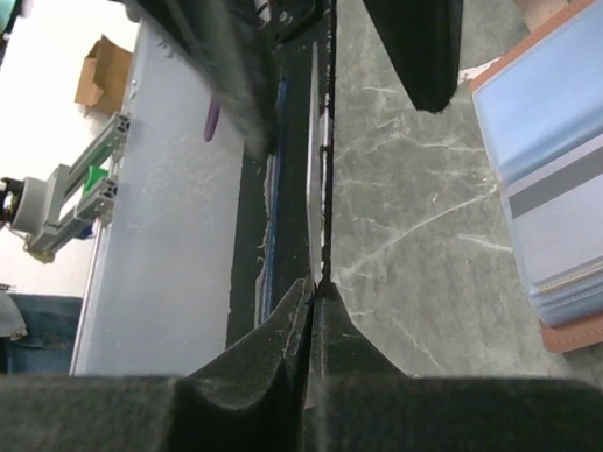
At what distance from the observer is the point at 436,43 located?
0.128m

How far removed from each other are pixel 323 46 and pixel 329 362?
38.7cm

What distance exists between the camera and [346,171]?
0.360 meters

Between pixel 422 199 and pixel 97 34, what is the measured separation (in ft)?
10.178

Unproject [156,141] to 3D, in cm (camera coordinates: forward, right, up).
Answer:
(72.0, -20.0, 11.8)

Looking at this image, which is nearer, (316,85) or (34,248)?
(316,85)

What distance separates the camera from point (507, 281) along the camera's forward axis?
23.6 centimetres

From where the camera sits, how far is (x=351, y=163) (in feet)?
1.172

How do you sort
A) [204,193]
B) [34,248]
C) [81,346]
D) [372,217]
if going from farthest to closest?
[34,248], [81,346], [204,193], [372,217]

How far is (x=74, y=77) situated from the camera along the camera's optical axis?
2.808m

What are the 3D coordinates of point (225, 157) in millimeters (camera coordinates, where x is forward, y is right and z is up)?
(520, -76, 69)

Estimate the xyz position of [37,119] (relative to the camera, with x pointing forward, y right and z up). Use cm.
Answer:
(264.1, -133.0, 54.0)

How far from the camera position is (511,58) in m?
0.265

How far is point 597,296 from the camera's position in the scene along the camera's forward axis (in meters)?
0.183

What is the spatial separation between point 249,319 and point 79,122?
2.676 m

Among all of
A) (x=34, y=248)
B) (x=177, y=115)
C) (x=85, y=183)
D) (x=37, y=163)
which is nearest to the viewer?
(x=177, y=115)

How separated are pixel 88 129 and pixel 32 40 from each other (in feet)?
1.796

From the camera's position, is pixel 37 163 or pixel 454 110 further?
pixel 37 163

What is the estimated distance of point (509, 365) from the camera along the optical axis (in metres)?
0.224

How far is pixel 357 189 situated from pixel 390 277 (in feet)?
0.242

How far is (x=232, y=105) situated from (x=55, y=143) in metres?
2.832

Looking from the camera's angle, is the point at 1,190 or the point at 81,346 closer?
the point at 81,346

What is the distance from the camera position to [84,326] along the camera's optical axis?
0.751 m
